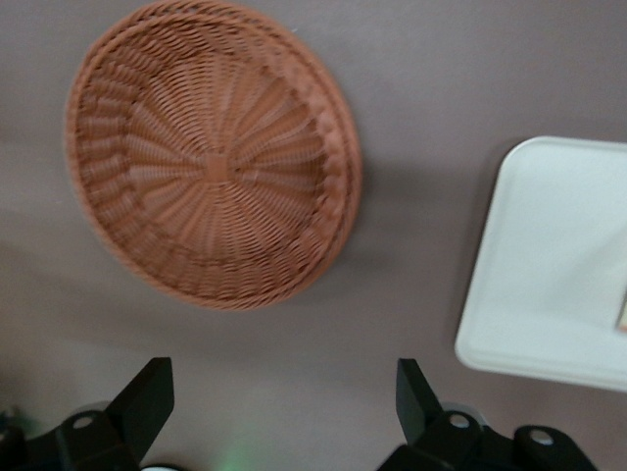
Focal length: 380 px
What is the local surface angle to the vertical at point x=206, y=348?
Approximately 90°.
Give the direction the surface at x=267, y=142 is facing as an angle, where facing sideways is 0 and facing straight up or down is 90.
Approximately 89°.
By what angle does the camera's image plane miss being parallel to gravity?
Approximately 68°.
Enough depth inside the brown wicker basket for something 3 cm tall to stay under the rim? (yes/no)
Yes.
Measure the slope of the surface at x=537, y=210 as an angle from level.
Approximately 0°.
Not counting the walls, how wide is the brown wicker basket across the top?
Approximately 28 cm.
